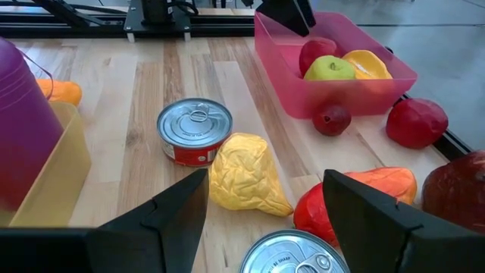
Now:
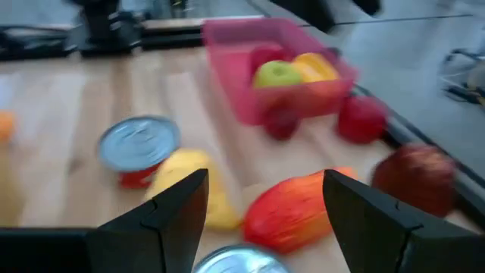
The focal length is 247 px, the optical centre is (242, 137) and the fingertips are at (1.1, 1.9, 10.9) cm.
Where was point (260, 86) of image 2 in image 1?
[313, 79]
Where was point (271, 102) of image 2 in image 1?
[323, 97]
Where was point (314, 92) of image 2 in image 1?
[367, 90]
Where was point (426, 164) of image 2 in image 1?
out of view
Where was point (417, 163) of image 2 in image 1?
out of view
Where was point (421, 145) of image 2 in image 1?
out of view
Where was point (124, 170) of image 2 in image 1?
[181, 147]
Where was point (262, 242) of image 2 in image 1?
[312, 230]
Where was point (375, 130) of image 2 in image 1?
[433, 135]
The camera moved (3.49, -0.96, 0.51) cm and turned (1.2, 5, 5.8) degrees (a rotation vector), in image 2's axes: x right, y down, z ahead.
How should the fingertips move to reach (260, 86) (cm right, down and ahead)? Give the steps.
In image 1: (313, 79)
Lens distortion: small
Without the rotation = (313, 79) rotated by (-1.2, -5, -5.8) degrees = (284, 80)
Shift in x = 284 - 260 = 24 px
Pixels from centre = 284 - 242 = 42 px
Depth = (focal length · move right - pixels from centre · move ahead) / shift = (247 · 3.49 - 42 · 0.51) / 24 = (862.03 - 21.42) / 24 = 840.61 / 24 = 35.0 cm
Right of the camera = (x - centre x) · depth / focal length = (260 - 242) · 35.0 / 247 = 2.6 cm
Down from the camera = (y - centre y) · depth / focal length = (86 - 137) · 35.0 / 247 = -7.2 cm
Offset = (right, down, depth) - fingertips = (2.6, -7.2, 35.0) - (1.1, 1.9, 10.9) = (1.5, -9.1, 24.1) cm
If I closed now, would that point be between the fingertips? no
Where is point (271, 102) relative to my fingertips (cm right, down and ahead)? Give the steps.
In image 1: (323, 97)
Lens distortion: small
Without the rotation = (323, 97) rotated by (-1.2, -5, -5.8) degrees = (296, 96)
Shift in x = 296 - 271 = 25 px
Pixels from centre = 296 - 242 = 54 px
Depth = (focal length · move right - pixels from centre · move ahead) / shift = (247 · 3.49 - 54 · 0.51) / 25 = (862.03 - 27.54) / 25 = 834.49 / 25 = 33.4 cm
Right of the camera = (x - centre x) · depth / focal length = (271 - 242) · 33.4 / 247 = 3.9 cm
Down from the camera = (y - centre y) · depth / focal length = (102 - 137) · 33.4 / 247 = -4.7 cm
Offset = (right, down, depth) - fingertips = (3.9, -4.7, 33.4) - (1.1, 1.9, 10.9) = (2.8, -6.6, 22.5) cm
If I closed now, would that point be between the fingertips? no
